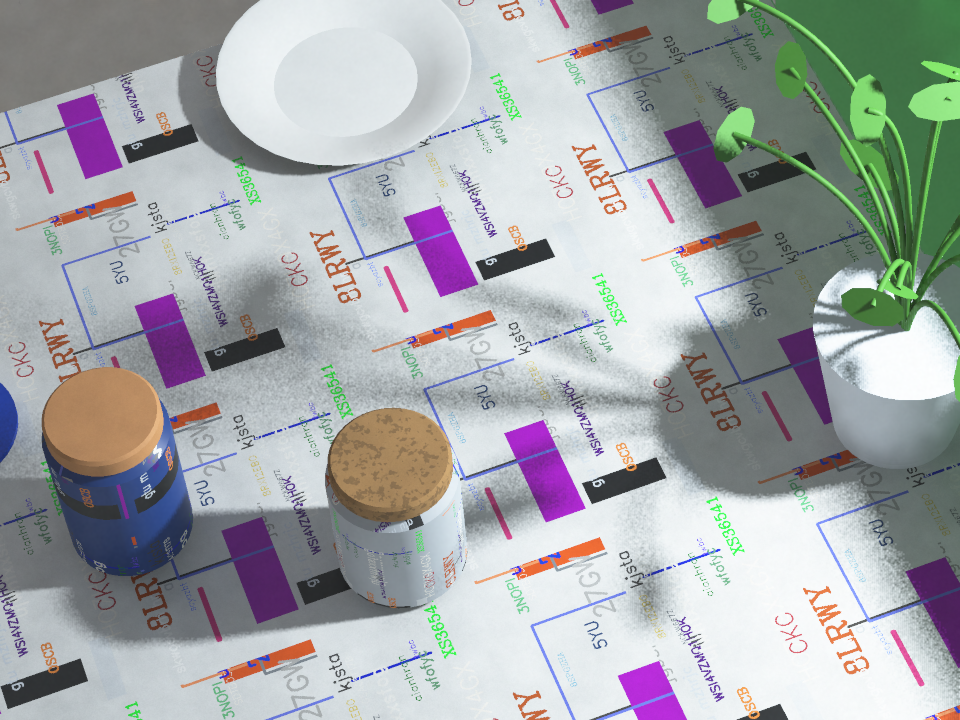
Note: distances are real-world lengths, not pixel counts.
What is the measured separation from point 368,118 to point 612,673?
470 millimetres

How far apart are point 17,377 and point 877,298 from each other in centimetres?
60.3

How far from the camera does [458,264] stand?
1.918 metres

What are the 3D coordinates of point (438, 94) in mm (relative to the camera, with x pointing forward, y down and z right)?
(1989, -185, -29)

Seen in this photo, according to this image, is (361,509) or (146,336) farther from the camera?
(146,336)

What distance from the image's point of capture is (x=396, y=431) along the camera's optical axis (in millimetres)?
1705

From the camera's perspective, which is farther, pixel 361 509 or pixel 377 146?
pixel 377 146

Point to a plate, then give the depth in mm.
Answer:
[342,76], 2015 mm

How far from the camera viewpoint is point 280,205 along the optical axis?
1955 mm

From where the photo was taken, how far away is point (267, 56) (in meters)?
2.024

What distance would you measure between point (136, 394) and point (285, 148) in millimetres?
308

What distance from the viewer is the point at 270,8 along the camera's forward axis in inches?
80.22

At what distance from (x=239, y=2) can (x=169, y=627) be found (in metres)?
1.341

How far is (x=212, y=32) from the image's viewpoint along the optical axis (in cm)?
296.9

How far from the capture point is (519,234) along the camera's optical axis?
1930 millimetres

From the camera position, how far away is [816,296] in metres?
1.887

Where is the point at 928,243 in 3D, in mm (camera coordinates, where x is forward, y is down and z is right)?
(2094, -85, 329)

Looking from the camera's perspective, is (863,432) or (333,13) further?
(333,13)
